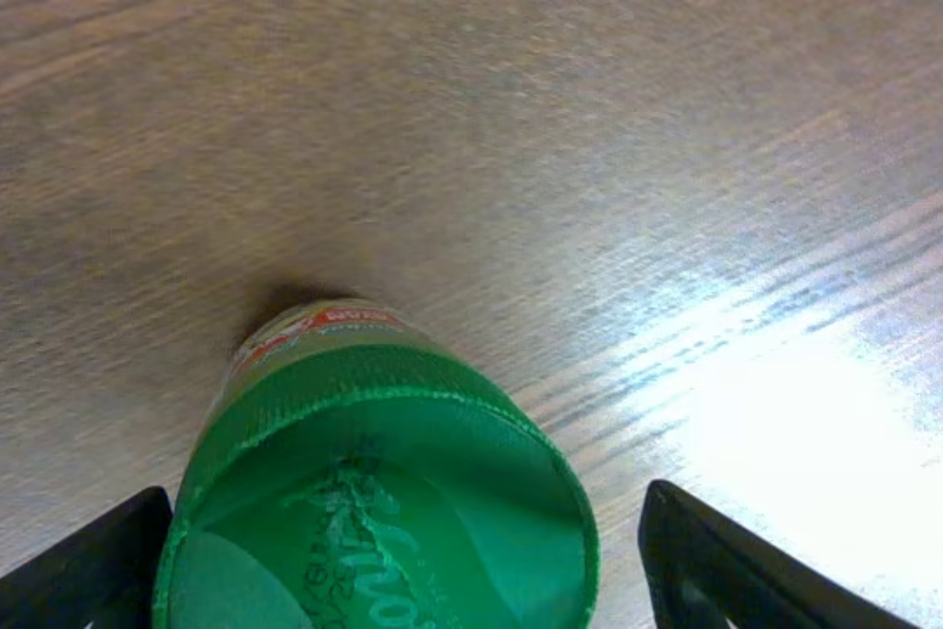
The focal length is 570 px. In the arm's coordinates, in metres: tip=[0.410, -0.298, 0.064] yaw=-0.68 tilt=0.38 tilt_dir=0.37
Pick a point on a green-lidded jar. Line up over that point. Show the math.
Green-lidded jar: at (381, 509)
Where the gripper would land: (405, 516)
Gap right in the image ≈ -0.005 m
Gap up in the image ≈ 0.006 m
Image right, in the arm's axes = (cos(yaw), sin(yaw)) = (cos(-0.68), sin(-0.68)) = (0.778, -0.629)
Image up, in the arm's axes = (-sin(yaw), cos(yaw)) = (0.629, 0.778)
Move = gap right × image right + gap up × image up = -0.005 × (0.778, -0.629) + 0.006 × (0.629, 0.778) = (0.000, 0.008) m
Goal = tip + move = (0.410, -0.298) + (0.000, 0.008) = (0.410, -0.290) m
Distance to move = √(0.000² + 0.008²) = 0.008 m
Already lined up (within 0.02 m)? 0.008 < 0.02, so yes
